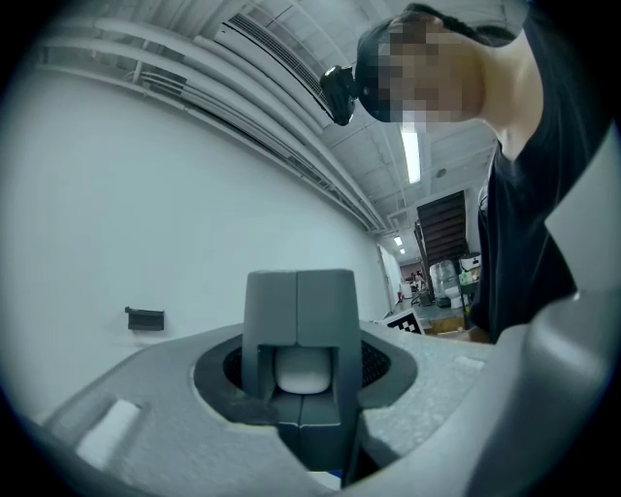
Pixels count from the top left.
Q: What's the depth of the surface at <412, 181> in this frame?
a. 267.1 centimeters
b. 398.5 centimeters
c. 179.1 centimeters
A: c
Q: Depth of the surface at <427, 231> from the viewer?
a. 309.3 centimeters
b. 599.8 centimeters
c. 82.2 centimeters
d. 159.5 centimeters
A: a
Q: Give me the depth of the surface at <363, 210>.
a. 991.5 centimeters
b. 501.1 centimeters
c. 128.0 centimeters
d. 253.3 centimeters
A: d
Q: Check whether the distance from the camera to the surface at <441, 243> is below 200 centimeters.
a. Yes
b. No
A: b
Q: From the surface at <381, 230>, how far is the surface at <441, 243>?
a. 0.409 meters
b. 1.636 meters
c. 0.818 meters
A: b
